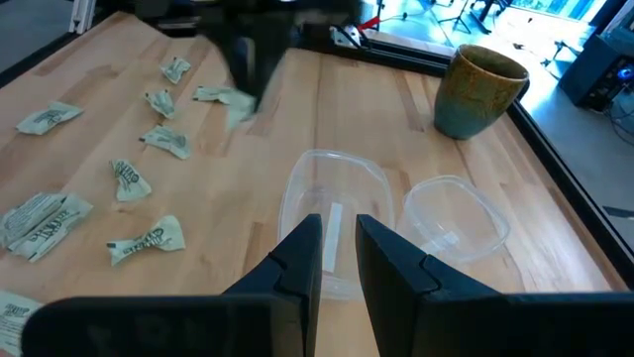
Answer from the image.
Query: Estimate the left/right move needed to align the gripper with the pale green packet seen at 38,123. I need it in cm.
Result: 30.5 cm left
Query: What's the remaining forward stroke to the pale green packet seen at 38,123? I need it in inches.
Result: 9.5 in
